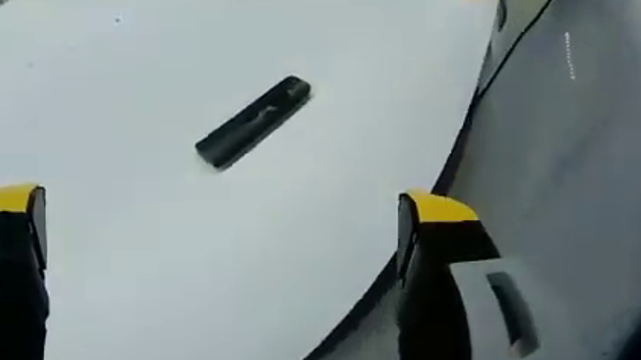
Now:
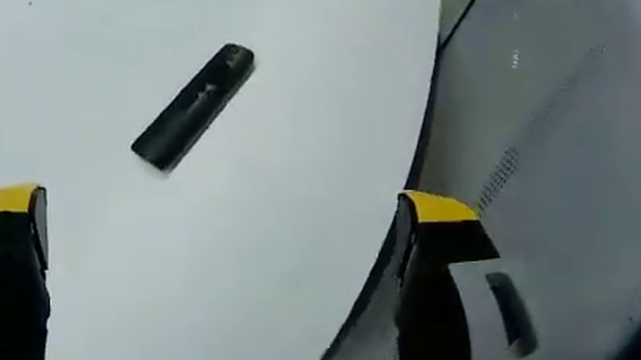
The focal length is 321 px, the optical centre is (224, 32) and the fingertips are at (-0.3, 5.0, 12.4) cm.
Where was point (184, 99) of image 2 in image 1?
[245, 115]
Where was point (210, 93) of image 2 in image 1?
[269, 113]
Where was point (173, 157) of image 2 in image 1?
[230, 158]
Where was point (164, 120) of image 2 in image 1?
[225, 130]
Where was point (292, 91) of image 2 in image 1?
[339, 120]
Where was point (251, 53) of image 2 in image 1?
[308, 86]
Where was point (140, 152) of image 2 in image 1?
[201, 151]
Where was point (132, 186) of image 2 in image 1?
[188, 179]
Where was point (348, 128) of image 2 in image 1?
[382, 154]
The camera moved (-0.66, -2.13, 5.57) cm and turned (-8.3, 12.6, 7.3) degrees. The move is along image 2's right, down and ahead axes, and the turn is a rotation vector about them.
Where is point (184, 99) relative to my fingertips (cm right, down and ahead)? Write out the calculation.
In image 1: (245, 115)
Lens distortion: small
Corrected for the turn = (245, 115) rotated by (8.3, -12.6, -7.3) degrees = (182, 68)
Shift in y = 68 - 99 = -31 px
Pixels from centre = 68 - 32 = 36 px
Depth = (focal length · move down - pixels from centre · move ahead) / shift = (321 · (-2.13) - 36 · 5.57) / (-31) = (-683.73 - 200.52) / (-31) = -884.25 / (-31) = 28.5 cm
Right of the camera = (x - centre x) · depth / focal length = (184 - 224) · 28.5 / 321 = -3.6 cm
Down from the camera = (y - centre y) · depth / focal length = (99 - 32) · 28.5 / 321 = 5.9 cm
Offset = (right, down, depth) - fingertips = (-3.6, 5.9, 28.5) - (-0.3, 5.0, 12.4) = (-3.3, 0.9, 16.1) cm
Would closing now pinch that exact spot? no
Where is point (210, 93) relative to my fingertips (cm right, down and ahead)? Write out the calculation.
In image 1: (269, 113)
Lens distortion: small
Corrected for the turn = (269, 113) rotated by (8.3, -12.6, -7.3) degrees = (205, 63)
Shift in y = 63 - 93 = -30 px
Pixels from centre = 63 - 32 = 31 px
Depth = (focal length · move down - pixels from centre · move ahead) / shift = (321 · (-2.13) - 31 · 5.57) / (-30) = (-683.73 - 172.67) / (-30) = -856.4 / (-30) = 28.5 cm
Right of the camera = (x - centre x) · depth / focal length = (210 - 224) · 28.5 / 321 = -1.2 cm
Down from the camera = (y - centre y) · depth / focal length = (93 - 32) · 28.5 / 321 = 5.4 cm
Offset = (right, down, depth) - fingertips = (-1.2, 5.4, 28.5) - (-0.3, 5.0, 12.4) = (-0.9, 0.4, 16.1) cm
Would closing now pinch that exact spot? no
